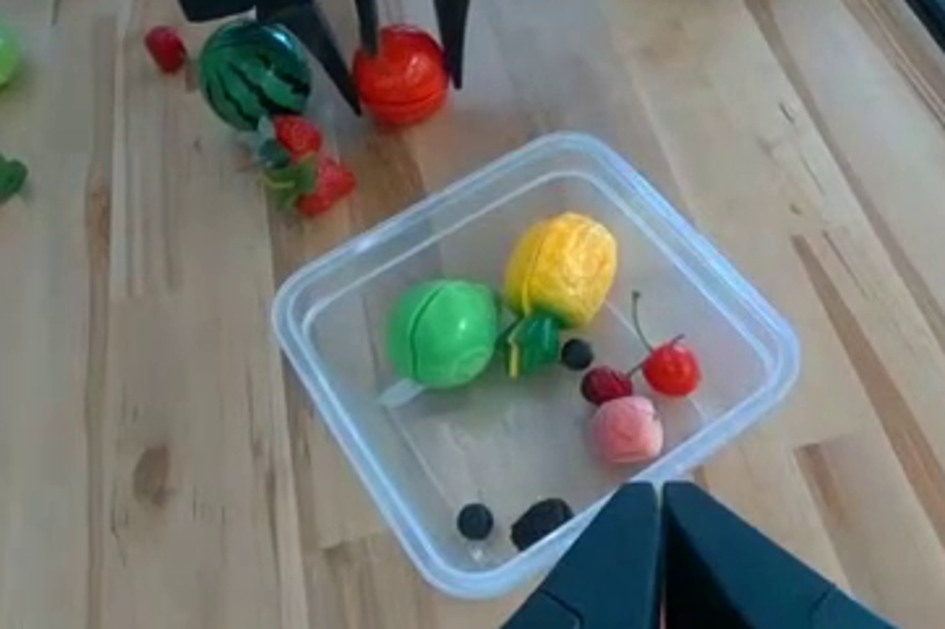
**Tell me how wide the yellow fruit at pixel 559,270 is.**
Roughly 47 millimetres

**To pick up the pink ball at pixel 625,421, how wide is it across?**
Roughly 31 millimetres

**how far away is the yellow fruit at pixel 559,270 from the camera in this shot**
Roughly 392 millimetres

